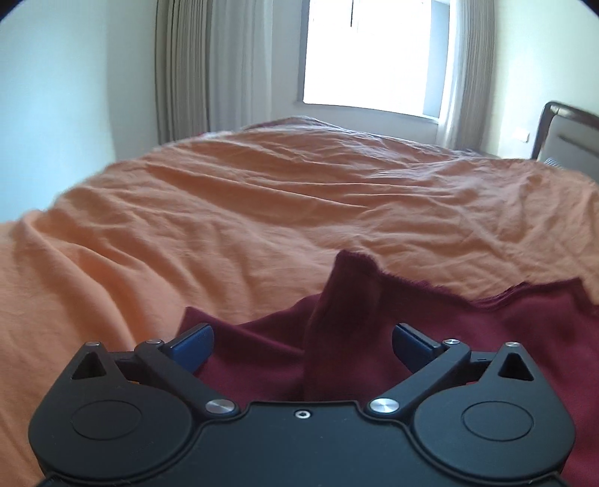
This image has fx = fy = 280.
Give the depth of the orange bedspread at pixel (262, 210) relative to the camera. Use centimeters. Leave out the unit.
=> 36.5
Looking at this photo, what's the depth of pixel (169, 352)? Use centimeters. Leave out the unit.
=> 9.7
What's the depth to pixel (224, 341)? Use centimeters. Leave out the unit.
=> 16.0
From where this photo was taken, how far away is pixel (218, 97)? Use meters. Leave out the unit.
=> 2.209
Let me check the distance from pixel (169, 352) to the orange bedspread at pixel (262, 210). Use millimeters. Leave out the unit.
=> 287
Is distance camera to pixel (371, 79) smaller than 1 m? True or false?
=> False.
